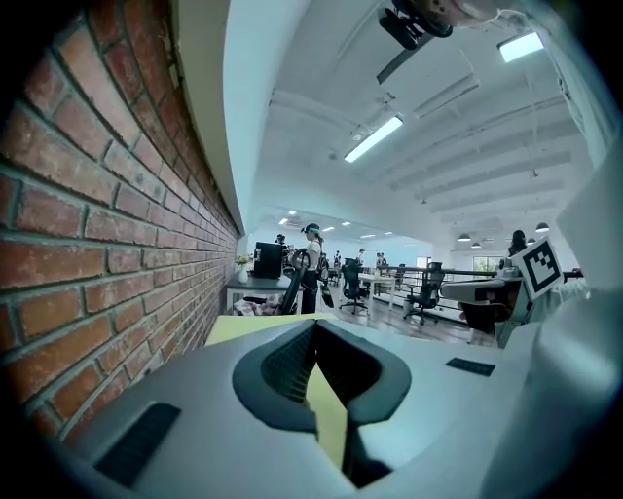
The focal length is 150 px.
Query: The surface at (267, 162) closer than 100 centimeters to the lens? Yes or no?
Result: No.
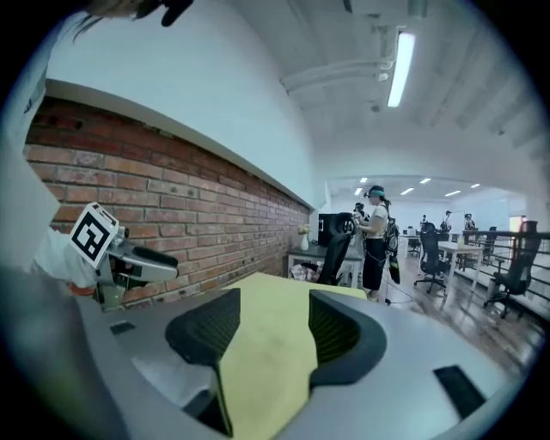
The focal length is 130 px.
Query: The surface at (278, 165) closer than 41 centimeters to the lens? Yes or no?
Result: No.
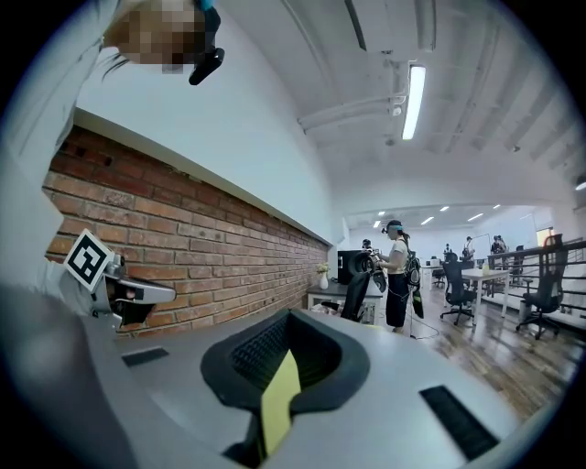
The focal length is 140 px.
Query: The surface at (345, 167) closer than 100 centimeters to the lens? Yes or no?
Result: No.
